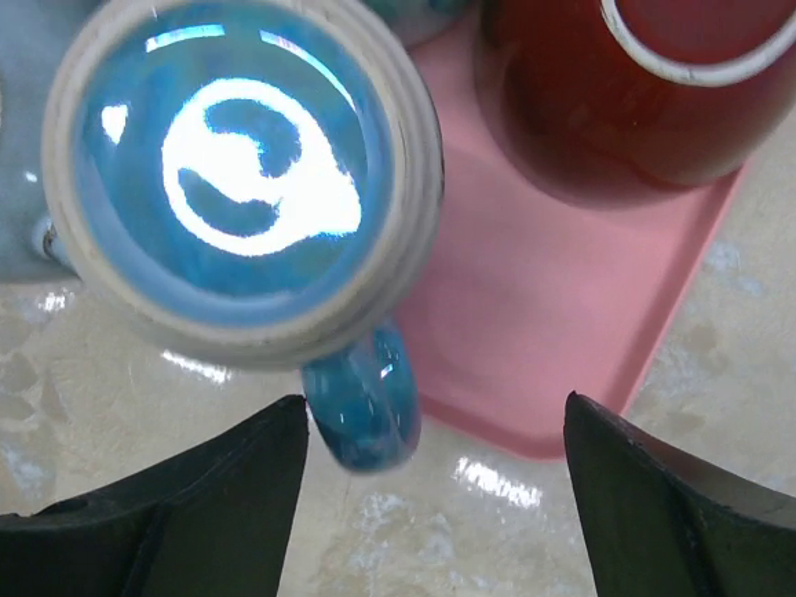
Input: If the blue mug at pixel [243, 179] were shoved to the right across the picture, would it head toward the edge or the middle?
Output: The middle
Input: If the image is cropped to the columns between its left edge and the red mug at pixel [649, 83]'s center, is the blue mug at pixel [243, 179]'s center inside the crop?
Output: Yes
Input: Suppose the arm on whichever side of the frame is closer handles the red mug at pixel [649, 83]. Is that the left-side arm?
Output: No
